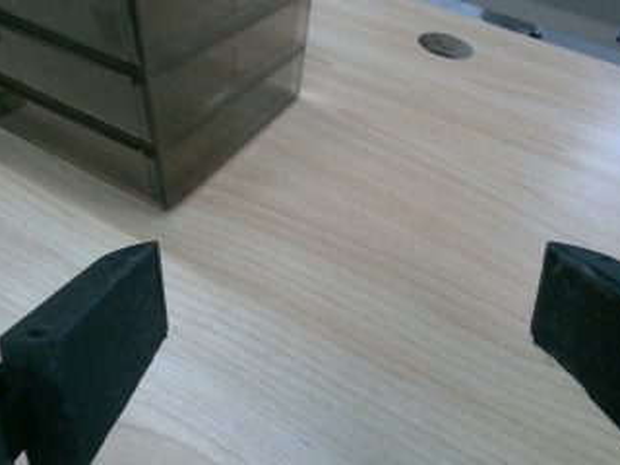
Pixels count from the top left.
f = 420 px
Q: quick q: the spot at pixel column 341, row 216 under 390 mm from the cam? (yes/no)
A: yes
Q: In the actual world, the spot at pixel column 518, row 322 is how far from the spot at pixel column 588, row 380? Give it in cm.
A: roughly 11.4 cm
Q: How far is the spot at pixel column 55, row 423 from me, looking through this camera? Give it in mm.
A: roughly 61 mm
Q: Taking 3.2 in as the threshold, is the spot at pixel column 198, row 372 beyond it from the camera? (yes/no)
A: yes
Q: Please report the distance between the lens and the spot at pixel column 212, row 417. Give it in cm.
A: roughly 14.5 cm
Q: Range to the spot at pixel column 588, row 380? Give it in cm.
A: roughly 7.9 cm
